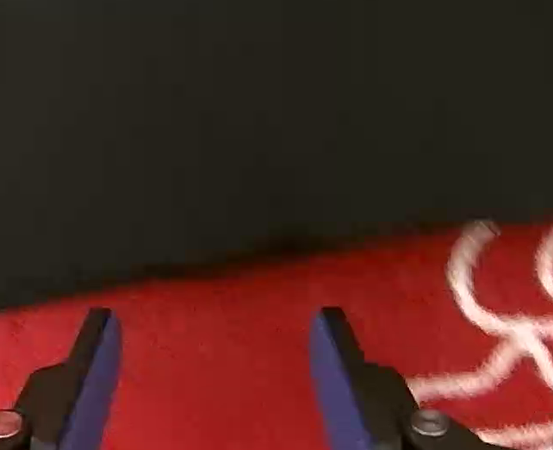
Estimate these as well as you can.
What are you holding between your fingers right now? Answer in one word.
Nothing
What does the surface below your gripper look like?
It is a bright red, fabric-like surface with white curly lines on the right.
the depth at the spot at [127, 424] in meters? Just the number.
0.15
Depth reading at the spot at [313, 50] in meters? Just the number.
0.15
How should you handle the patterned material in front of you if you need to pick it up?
Pinch a fold and lift gently.
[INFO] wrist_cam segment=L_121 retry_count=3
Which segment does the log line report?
The log line reports segment L_121.
Give me the depth of the spot at [72, 81]. Report lengths in meters. Just the number.
0.17
